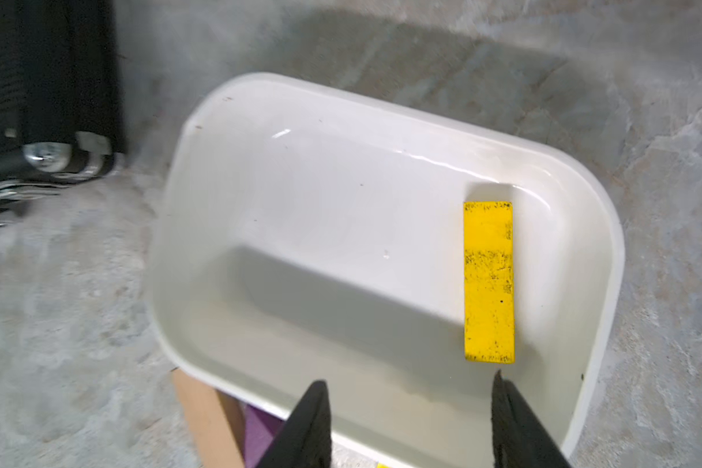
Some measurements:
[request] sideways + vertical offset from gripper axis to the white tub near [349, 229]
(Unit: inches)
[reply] left: 1.5 inches, then down: 2.4 inches
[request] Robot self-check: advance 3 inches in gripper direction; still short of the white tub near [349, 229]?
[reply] yes
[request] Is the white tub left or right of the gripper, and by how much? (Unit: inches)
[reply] left: 1.5 inches
